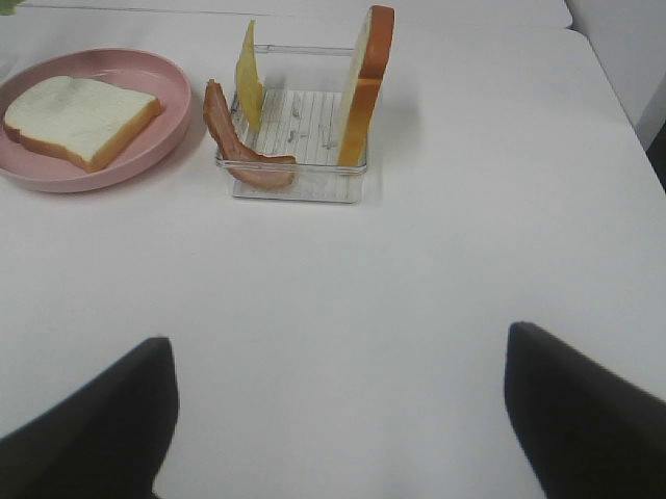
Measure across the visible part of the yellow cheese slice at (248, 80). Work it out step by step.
Physical size ≈ 8.8 cm
Opposite edges: (244, 39), (254, 130)
Size in pixels = √((254 - 244)² + (130 - 39)²) = 92 px
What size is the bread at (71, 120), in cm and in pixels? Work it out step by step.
Physical size ≈ 12.9 cm
Opposite edges: (10, 104), (134, 137)
Size in pixels = √((134 - 10)² + (137 - 104)²) = 128 px
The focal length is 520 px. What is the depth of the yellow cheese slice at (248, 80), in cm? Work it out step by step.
Depth = focal length × physical size / size in pixels = 520 × 8.8 / 92 = 49.7 cm
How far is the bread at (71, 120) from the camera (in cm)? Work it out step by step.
Depth = focal length × physical size / size in pixels = 520 × 12.9 / 128 = 52.4 cm
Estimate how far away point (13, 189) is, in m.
0.487
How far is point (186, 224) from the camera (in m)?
0.463
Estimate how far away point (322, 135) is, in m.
0.543
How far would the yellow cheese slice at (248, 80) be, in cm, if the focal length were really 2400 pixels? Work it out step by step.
Depth = focal length × physical size / size in pixels = 2400 × 8.8 / 92 = 229.6 cm
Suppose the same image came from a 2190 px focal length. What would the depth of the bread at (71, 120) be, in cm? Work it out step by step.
Depth = focal length × physical size / size in pixels = 2190 × 12.9 / 128 = 220.7 cm
